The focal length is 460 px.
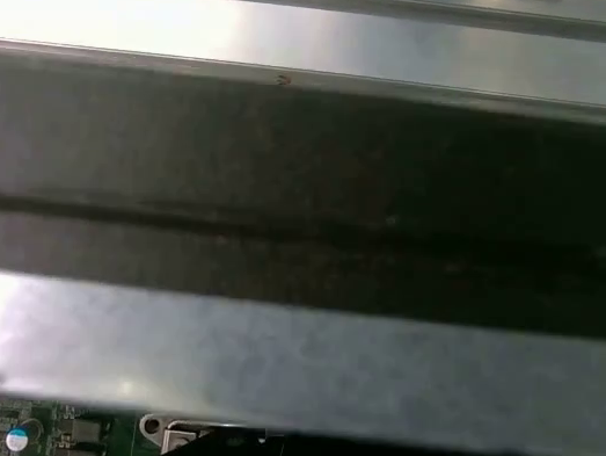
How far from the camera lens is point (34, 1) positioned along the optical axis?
0.676ft

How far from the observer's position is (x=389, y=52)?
20.8 centimetres

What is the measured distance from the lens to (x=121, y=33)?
20.6cm

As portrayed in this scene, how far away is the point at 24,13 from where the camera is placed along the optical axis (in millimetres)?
205

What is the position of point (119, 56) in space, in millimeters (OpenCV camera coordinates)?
(-83, -78, 205)

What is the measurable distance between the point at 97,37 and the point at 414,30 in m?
0.145

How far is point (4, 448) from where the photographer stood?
0.166m

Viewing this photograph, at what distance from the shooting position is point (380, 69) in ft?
0.681

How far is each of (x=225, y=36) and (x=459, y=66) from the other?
108 mm

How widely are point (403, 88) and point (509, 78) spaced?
4.9 centimetres

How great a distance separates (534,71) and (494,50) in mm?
21

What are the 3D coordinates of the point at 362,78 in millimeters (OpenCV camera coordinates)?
(27, -68, 207)

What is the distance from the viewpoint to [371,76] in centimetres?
20.8

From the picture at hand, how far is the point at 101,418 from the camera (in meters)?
0.166

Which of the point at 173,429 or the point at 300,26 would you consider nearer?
the point at 173,429

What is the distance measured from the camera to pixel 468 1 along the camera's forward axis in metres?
0.210

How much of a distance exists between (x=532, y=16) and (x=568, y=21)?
0.67 inches

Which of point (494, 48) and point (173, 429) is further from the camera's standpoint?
point (494, 48)

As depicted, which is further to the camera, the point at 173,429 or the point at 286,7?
the point at 286,7

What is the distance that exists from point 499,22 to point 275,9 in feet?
0.343

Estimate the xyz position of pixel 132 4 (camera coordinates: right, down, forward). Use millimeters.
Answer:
(-78, -103, 207)
